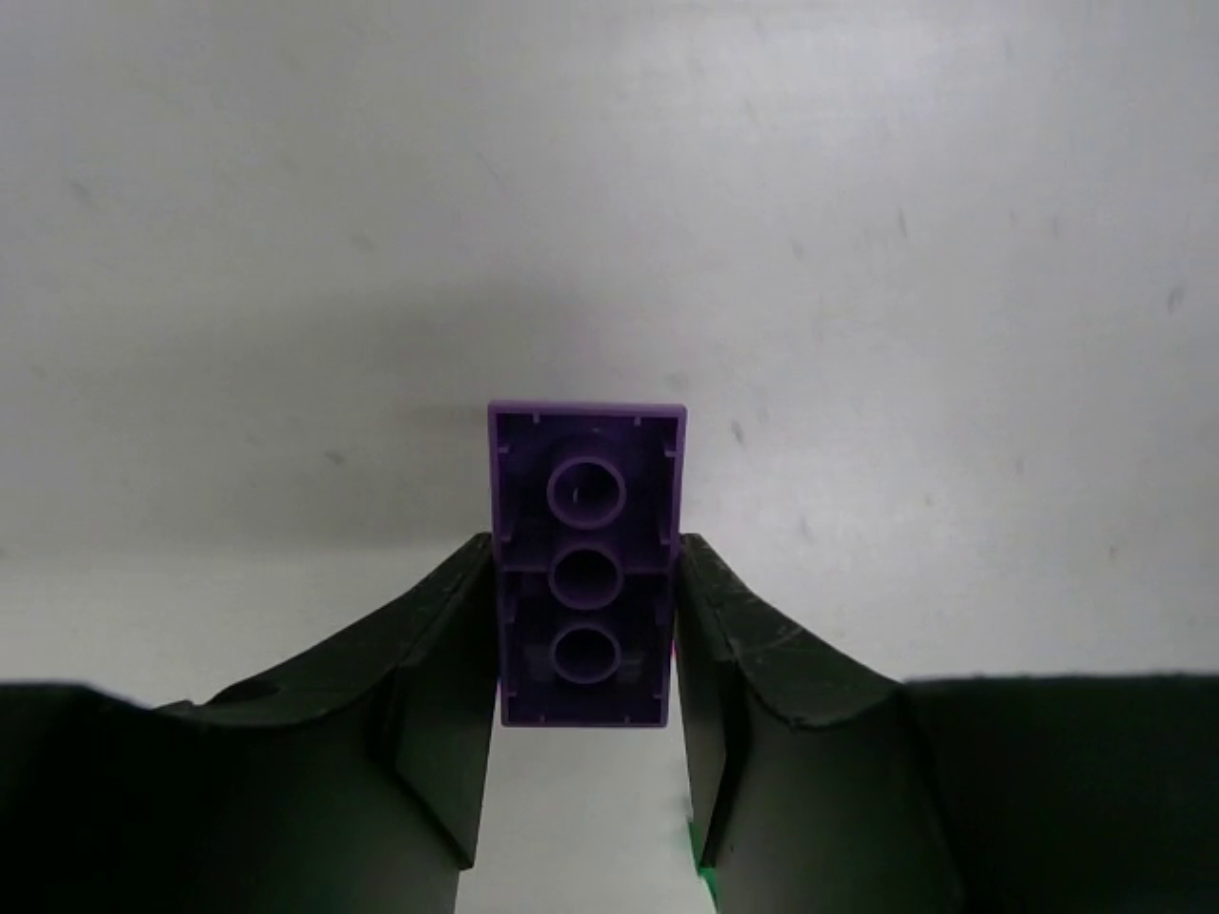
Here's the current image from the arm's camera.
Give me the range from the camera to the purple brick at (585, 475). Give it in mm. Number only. 129
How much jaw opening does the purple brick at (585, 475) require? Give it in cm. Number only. 3.1
